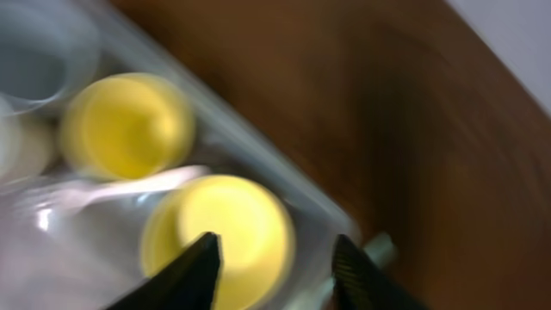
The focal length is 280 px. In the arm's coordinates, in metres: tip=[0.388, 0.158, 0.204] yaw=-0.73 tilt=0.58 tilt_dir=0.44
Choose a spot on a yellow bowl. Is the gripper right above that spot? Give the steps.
Yellow bowl: pixel (225, 206)
Where the gripper would land: (228, 208)
Error right in the image ≈ -0.003 m
Error up in the image ≈ 0.002 m
Image right, in the arm's axes = (cos(yaw), sin(yaw)) = (cos(-0.73), sin(-0.73)) = (0.745, -0.667)
Image up, in the arm's axes = (-sin(yaw), cos(yaw)) = (0.667, 0.745)
Move = error right × image right + error up × image up = -0.003 × (0.745, -0.667) + 0.002 × (0.667, 0.745) = (-0.001, 0.003) m
Goal = tip + move = (0.388, 0.158) + (-0.001, 0.003) = (0.387, 0.161) m
Distance to move = √((-0.001)² + 0.003²) = 0.003 m
Lined up (within 0.02 m)? 0.003 < 0.02, so yes
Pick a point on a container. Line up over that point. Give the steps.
Container: pixel (70, 257)
Where the gripper would land: (228, 208)
Error right in the image ≈ -0.146 m
Error up in the image ≈ -0.048 m
Image right, in the arm's axes = (cos(yaw), sin(yaw)) = (cos(-0.73), sin(-0.73)) = (0.745, -0.667)
Image up, in the arm's axes = (-sin(yaw), cos(yaw)) = (0.667, 0.745)
Move = error right × image right + error up × image up = -0.146 × (0.745, -0.667) + (-0.048) × (0.667, 0.745) = (-0.141, 0.062) m
Goal = tip + move = (0.388, 0.158) + (-0.141, 0.062) = (0.247, 0.220) m
Distance to move = √((-0.141)² + 0.062²) = 0.154 m
Lined up to begin with (within 0.02 m)? 0.154 ≥ 0.02, so no
